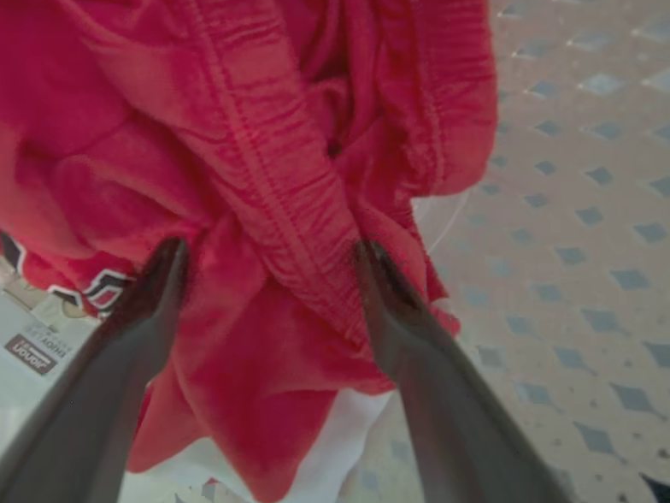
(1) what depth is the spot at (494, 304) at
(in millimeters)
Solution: 150
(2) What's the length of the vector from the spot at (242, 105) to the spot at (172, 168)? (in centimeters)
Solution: 2.3
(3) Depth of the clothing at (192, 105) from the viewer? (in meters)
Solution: 0.076
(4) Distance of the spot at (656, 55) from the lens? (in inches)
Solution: 4.1
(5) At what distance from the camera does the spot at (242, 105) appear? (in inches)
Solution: 3.1
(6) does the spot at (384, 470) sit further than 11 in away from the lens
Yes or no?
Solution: no
